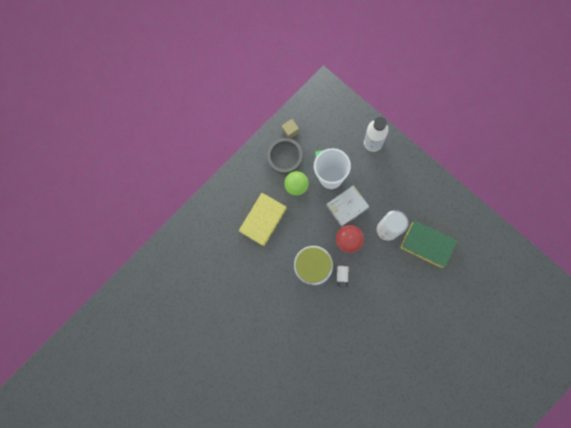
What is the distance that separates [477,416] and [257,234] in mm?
664

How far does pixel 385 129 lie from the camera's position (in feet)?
3.392

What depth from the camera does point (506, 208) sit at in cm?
179.5

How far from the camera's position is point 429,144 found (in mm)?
1864

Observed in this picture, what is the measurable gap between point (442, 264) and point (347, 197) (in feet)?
0.903

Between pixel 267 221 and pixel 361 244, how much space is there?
0.241 m

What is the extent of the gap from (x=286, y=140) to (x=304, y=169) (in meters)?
0.089

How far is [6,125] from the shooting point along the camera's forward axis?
2044 mm

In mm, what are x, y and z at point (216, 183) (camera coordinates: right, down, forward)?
(-184, -82, 1165)

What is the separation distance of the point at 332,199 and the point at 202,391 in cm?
57.7

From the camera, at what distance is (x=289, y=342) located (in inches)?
42.60

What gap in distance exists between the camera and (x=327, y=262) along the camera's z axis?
979 millimetres

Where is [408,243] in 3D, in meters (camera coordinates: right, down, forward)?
(0.295, 0.072, 1.067)

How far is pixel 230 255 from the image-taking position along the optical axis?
3.706 ft

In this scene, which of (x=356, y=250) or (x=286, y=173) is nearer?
(x=356, y=250)

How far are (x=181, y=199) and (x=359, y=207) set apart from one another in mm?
1040

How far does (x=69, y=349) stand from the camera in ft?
3.687

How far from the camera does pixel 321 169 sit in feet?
3.681

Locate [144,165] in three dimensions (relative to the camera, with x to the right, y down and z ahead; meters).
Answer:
(-0.627, -0.217, 1.954)
